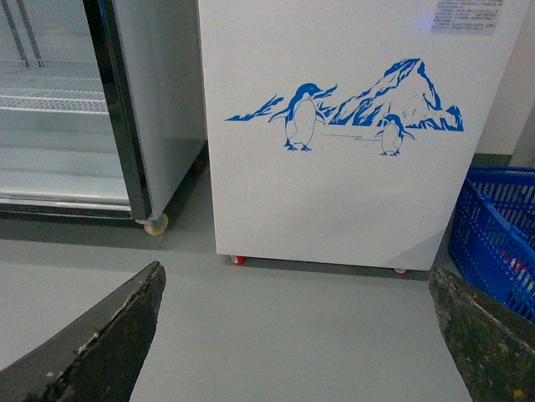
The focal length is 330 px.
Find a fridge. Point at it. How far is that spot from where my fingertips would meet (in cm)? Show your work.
Where the fingertips would meet: at (296, 276), depth ≈ 10.2 cm
Fridge: at (351, 135), depth ≈ 61.2 cm
Ahead = object depth - fingertip depth = 61.2 - 10.2 = 51.0 cm
Right of the fingertips ≈ 14.6 cm
Down from the fingertips ≈ -15.0 cm
Straight-line distance = sqrt(ahead^2 + right^2 + down^2) = sqrt(51.0^2 + 14.6^2 + (-15.0)^2) = 55.1 cm
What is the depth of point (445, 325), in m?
0.090
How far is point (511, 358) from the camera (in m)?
0.070
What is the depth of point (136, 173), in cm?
72.8
